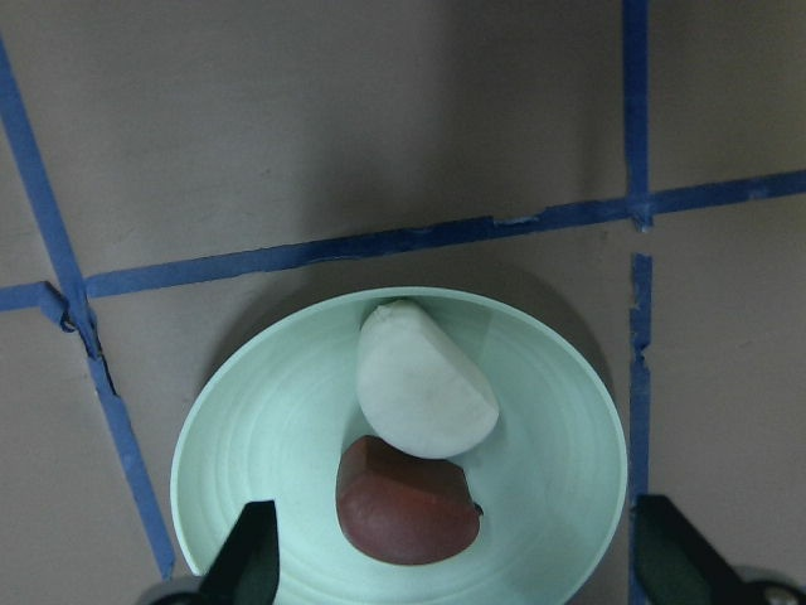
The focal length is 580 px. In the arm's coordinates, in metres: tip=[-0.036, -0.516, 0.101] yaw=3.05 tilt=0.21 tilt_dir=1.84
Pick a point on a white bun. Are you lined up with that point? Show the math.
White bun: pixel (423, 398)
Where the gripper would land: (426, 405)
Offset right in the picture ~ -0.001 m
Offset up in the picture ~ 0.003 m
Picture right, in the arm's axes = (cos(yaw), sin(yaw)) = (cos(3.05), sin(3.05)) = (-0.996, 0.091)
Picture up, in the arm's axes = (-sin(yaw), cos(yaw)) = (-0.091, -0.996)
Move = offset right * picture right + offset up * picture up = -0.001 * (-0.996, 0.091) + 0.003 * (-0.091, -0.996) = (0.001, -0.003) m
New position = tip + move = (-0.036, -0.516) + (0.001, -0.003) = (-0.035, -0.519) m
Distance to move = sqrt(0.001**2 + (-0.003)**2) = 0.003 m
Lined up (within 0.02 m)? 0.003 < 0.02, so yes
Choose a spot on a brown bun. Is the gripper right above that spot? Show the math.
Brown bun: pixel (406, 498)
Where the gripper would land: (426, 405)
Offset right in the picture ~ -0.009 m
Offset up in the picture ~ -0.043 m
Picture right, in the arm's axes = (cos(yaw), sin(yaw)) = (cos(3.05), sin(3.05)) = (-0.996, 0.091)
Picture up, in the arm's axes = (-sin(yaw), cos(yaw)) = (-0.091, -0.996)
Move = offset right * picture right + offset up * picture up = -0.009 * (-0.996, 0.091) + (-0.043) * (-0.091, -0.996) = (0.013, 0.042) m
New position = tip + move = (-0.036, -0.516) + (0.013, 0.042) = (-0.023, -0.474) m
Distance to move = sqrt(0.013**2 + 0.042**2) = 0.044 m
Lined up (within 0.02 m)? 0.044 >= 0.02, so no
